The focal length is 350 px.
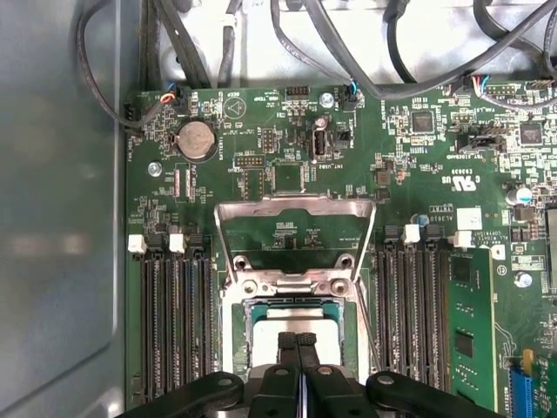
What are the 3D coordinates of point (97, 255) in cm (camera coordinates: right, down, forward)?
(-8.5, 2.0, 16.4)

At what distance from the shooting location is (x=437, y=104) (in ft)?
0.61

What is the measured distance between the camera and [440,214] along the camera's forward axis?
0.601 feet

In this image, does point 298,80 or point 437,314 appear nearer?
point 437,314

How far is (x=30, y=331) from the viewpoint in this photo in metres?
0.12

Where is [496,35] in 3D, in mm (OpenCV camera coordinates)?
(114, -92, 177)

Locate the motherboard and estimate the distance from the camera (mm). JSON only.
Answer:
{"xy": [262, 140], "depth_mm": 188}

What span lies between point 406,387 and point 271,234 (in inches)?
3.96

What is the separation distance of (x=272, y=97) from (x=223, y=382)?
5.63 inches

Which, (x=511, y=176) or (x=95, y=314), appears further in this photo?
(x=511, y=176)

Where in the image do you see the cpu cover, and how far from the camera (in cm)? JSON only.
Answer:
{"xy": [296, 208], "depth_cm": 17.9}

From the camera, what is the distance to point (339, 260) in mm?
182

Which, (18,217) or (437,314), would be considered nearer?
(18,217)

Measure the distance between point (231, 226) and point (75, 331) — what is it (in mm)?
84

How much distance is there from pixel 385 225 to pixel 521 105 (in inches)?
3.68

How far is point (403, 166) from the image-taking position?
0.607 ft

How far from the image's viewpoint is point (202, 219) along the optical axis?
0.19 metres

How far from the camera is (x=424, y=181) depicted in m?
0.18

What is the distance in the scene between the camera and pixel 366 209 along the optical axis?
17.7cm
